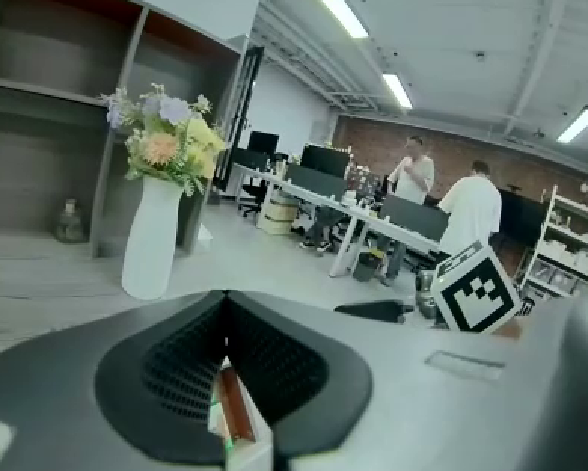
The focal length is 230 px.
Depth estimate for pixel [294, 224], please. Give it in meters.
3.955 m.
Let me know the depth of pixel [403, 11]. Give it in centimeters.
164.6 cm.
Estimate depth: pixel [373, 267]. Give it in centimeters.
268.8 cm.
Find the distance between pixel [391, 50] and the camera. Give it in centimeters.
246.3 cm.
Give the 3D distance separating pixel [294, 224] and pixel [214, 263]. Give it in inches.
133.0 in.
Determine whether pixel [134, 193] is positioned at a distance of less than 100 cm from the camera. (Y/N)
Y.
